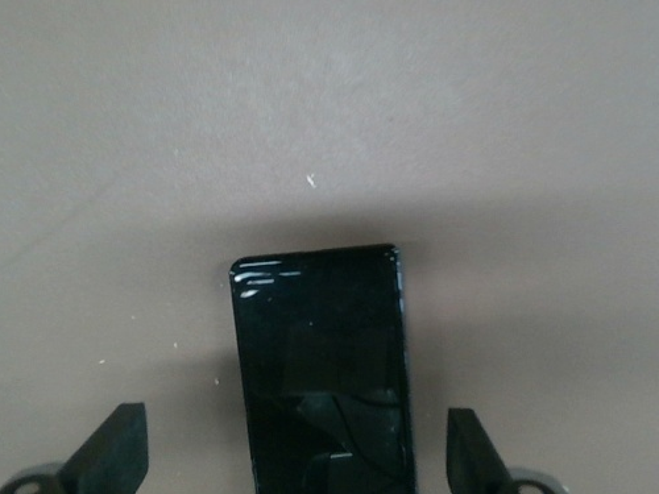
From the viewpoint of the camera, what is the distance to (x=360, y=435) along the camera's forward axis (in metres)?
0.221

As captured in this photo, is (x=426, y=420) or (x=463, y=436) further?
(x=426, y=420)

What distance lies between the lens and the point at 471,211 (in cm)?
21.8

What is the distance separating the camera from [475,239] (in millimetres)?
219

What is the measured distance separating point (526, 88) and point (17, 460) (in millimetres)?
282

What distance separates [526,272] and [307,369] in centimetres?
10.3

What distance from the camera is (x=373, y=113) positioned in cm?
21.3

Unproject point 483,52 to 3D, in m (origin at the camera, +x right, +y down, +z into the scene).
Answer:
(0.064, -0.081, 0.208)

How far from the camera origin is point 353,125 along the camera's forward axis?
0.213 metres

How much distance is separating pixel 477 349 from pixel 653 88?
0.133m

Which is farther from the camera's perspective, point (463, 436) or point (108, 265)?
point (108, 265)

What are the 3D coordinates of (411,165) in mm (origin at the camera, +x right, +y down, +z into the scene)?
(35, -35, 215)

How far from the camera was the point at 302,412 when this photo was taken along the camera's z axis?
21.9cm

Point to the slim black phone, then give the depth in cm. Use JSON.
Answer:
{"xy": [326, 397], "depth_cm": 21.8}

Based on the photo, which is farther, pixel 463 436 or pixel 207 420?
pixel 207 420

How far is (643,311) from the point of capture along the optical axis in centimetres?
22.2

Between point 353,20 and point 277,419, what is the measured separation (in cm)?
17.0

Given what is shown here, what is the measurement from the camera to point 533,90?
0.210 m
